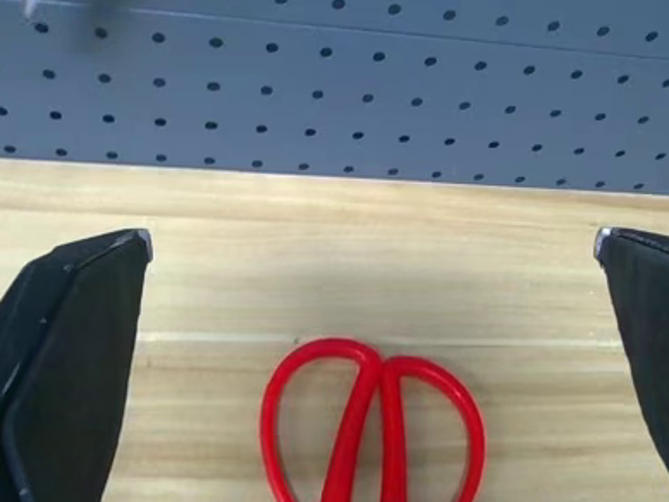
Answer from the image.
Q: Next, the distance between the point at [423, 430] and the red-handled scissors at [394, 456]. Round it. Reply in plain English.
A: Measured point to point, the point at [423, 430] and the red-handled scissors at [394, 456] are 2 cm apart.
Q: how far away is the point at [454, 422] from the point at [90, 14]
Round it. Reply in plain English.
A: The segment joining the point at [90, 14] and the point at [454, 422] has a length of 22 cm.
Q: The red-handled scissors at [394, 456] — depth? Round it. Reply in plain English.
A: From the viewpoint of this photo, the red-handled scissors at [394, 456] is 26 cm away.
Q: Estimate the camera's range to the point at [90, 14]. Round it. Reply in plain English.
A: The point at [90, 14] appears at a camera distance of 27 cm.
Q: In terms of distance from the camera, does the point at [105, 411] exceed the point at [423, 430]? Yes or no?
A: No
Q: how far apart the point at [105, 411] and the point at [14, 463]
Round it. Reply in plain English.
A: Between the point at [105, 411] and the point at [14, 463], the distance is 2 cm.
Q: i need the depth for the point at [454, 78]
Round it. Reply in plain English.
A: The estimated depth of the point at [454, 78] from the camera is 31 cm.
